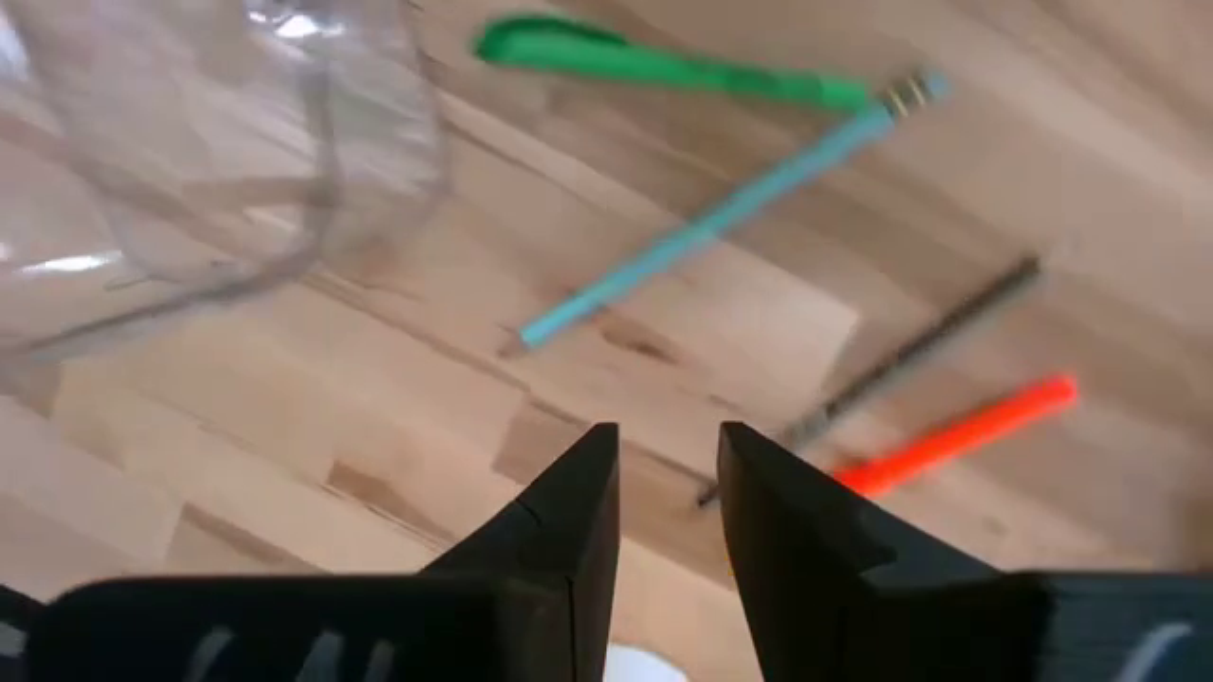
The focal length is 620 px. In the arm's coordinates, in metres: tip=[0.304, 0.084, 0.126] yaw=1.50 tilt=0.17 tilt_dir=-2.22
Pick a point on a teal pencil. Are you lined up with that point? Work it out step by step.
Teal pencil: at (711, 218)
Spot straight below the gripper: (695, 297)
Error right in the picture ~ 0.005 m
Error up in the picture ~ 0.030 m
Picture right, in the arm's axes = (cos(yaw), sin(yaw)) = (cos(1.50), sin(1.50)) = (0.071, 0.997)
Picture up, in the arm's axes = (-sin(yaw), cos(yaw)) = (-0.997, 0.071)
Move = error right * picture right + error up * picture up = 0.005 * (0.071, 0.997) + 0.030 * (-0.997, 0.071) = (-0.030, 0.007) m
Target = tip + move = (0.304, 0.084) + (-0.030, 0.007) = (0.274, 0.091) m
Distance to move = sqrt((-0.030)**2 + 0.007**2) = 0.031 m
Lined up (within 0.02 m)? 0.031 >= 0.02, so no
